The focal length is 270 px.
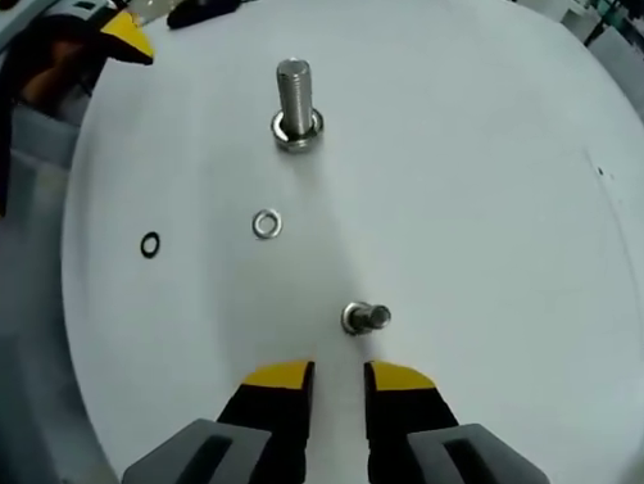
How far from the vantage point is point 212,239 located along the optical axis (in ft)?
0.545

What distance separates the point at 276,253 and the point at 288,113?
0.087m

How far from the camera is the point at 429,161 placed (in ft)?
0.604

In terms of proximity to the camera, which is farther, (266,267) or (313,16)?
(313,16)

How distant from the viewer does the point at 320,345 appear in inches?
5.83

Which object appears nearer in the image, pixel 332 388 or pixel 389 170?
pixel 332 388

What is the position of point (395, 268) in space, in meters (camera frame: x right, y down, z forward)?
(0.045, 0.016, 0.161)

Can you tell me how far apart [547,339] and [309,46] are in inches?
13.33

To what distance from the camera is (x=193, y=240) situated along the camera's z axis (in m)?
0.166

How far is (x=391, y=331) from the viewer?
0.150m

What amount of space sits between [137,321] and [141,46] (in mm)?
174

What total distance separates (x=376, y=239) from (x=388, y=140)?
79mm

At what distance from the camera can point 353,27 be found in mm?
239

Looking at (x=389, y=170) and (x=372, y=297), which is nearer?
(x=372, y=297)

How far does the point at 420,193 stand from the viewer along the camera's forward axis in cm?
17.6

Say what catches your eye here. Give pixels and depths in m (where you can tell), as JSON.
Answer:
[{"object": "large bolt", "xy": [295, 100], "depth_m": 0.141}, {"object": "small bolt", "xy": [364, 316]}]

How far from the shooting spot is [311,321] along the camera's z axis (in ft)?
0.499

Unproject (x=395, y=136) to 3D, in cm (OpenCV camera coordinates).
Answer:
(5.5, -8.0, 19.0)
